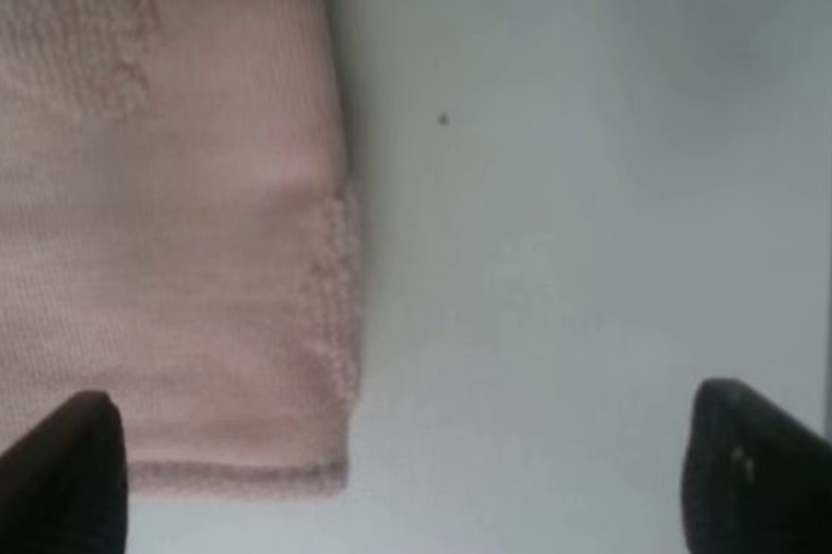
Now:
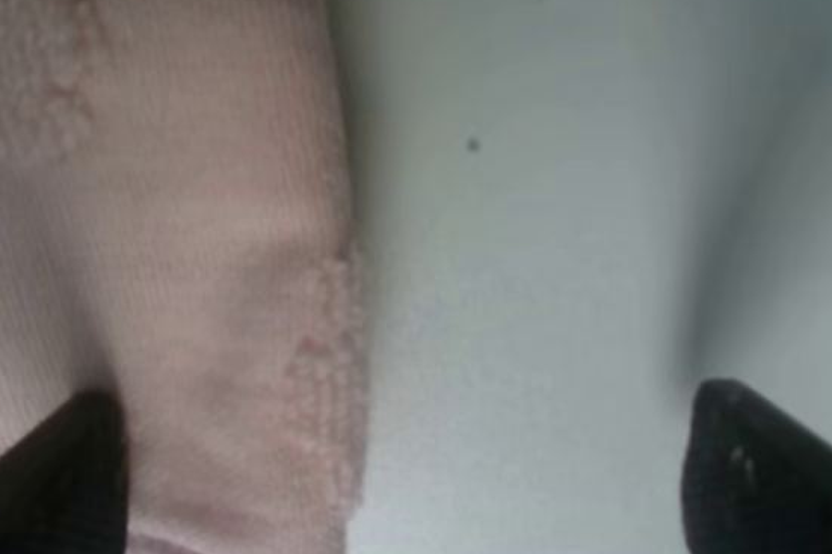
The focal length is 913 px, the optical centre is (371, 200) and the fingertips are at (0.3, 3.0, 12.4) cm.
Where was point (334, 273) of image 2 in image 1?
[333, 210]
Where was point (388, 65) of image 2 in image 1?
[376, 60]
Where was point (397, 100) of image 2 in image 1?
[383, 88]
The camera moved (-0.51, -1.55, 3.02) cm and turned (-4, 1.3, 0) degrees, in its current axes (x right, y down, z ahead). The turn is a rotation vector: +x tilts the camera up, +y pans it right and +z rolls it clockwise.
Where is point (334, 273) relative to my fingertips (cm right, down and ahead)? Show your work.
Match in image 1: (333, 210)
Lens distortion: small
With the camera's turn undone = (333, 210) rotated by (4, -1.3, 0) degrees = (312, 146)
Disparity in y = 146 - 273 = -127 px
Pixels from centre = 146 - 200 = -54 px
Depth = (focal length * move down - pixels from centre * move ahead) / disparity = (913 * (-1.55) - (-54) * 3.02) / (-127) = (-1415.15 - (-163.08)) / (-127) = -1252.07 / (-127) = 9.9 cm
Right of the camera = (x - centre x) * depth / focal length = (334 - 371) * 9.9 / 913 = -0.4 cm
Down from the camera = (y - centre y) * depth / focal length = (273 - 200) * 9.9 / 913 = 0.8 cm
Offset = (right, down, depth) - fingertips = (-0.4, 0.8, 9.9) - (0.3, 3.0, 12.4) = (-0.7, -2.2, -2.5) cm
Would closing now pinch that exact spot? no
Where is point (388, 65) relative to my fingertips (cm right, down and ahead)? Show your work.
Match in image 1: (376, 60)
Lens distortion: small
With the camera's turn undone = (376, 60) rotated by (4, -1.3, 0) degrees = (355, -6)
Disparity in y = -6 - 65 = -71 px
Pixels from centre = -6 - 200 = -206 px
Depth = (focal length * move down - pixels from centre * move ahead) / disparity = (913 * (-1.55) - (-206) * 3.02) / (-71) = (-1415.15 - (-622.12)) / (-71) = -793.03 / (-71) = 11.2 cm
Right of the camera = (x - centre x) * depth / focal length = (388 - 371) * 11.2 / 913 = 0.2 cm
Down from the camera = (y - centre y) * depth / focal length = (65 - 200) * 11.2 / 913 = -1.7 cm
Offset = (right, down, depth) - fingertips = (0.2, -1.7, 11.2) - (0.3, 3.0, 12.4) = (-0.1, -4.7, -1.2) cm
Would closing now pinch that exact spot? no
